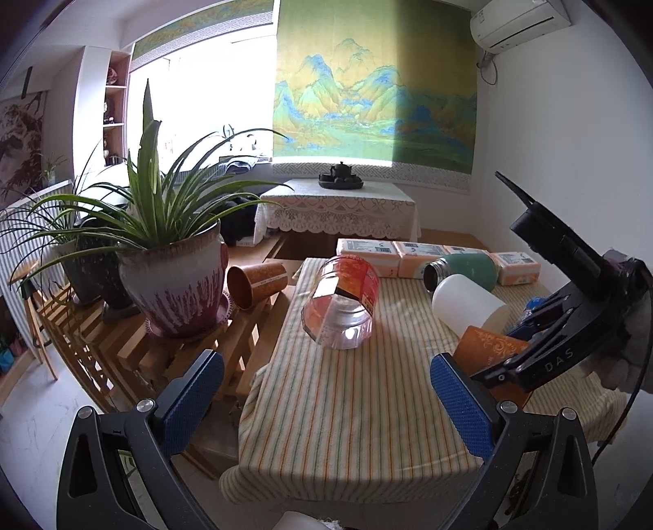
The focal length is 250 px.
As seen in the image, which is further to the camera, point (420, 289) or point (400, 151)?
point (400, 151)

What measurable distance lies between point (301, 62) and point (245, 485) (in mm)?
1989

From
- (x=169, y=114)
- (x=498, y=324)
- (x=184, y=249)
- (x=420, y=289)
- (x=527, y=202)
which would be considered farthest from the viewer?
(x=169, y=114)

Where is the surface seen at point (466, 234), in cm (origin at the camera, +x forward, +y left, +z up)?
(174.7, -109.0, 34.2)

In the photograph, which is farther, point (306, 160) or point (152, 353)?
point (306, 160)

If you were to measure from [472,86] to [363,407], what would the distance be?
6.742 feet

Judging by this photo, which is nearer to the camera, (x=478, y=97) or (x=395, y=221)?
(x=395, y=221)

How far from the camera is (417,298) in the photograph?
1.291 ft

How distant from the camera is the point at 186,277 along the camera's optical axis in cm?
25.3

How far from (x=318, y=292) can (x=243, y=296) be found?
0.590ft

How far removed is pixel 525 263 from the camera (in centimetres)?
41.5

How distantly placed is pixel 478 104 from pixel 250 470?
2.13 m

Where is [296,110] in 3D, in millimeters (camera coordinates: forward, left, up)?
(1439, 220, 1145)

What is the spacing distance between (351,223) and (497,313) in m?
0.91

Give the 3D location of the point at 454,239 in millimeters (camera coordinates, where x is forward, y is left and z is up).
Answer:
(1628, -905, 276)

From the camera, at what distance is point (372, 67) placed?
4.055ft

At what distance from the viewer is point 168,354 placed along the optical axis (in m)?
0.29

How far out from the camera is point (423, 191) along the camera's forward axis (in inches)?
65.10

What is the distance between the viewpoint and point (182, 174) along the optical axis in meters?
1.66

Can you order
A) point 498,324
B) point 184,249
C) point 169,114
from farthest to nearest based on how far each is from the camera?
1. point 169,114
2. point 498,324
3. point 184,249

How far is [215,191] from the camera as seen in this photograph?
0.864 ft

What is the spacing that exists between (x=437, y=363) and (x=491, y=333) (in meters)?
0.13

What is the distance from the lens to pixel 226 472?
16.8 centimetres
